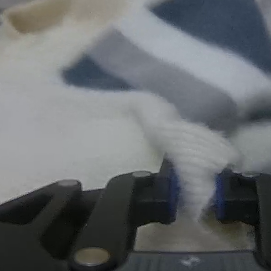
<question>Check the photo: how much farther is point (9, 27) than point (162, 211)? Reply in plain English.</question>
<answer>Just about 13.1in.</answer>
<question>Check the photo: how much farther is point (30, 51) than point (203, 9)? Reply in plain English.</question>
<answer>Just about 4.0in.</answer>
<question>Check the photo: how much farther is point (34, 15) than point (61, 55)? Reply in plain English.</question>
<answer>Just about 4.3in.</answer>
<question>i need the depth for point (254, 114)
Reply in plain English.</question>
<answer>Roughly 7.2in.</answer>
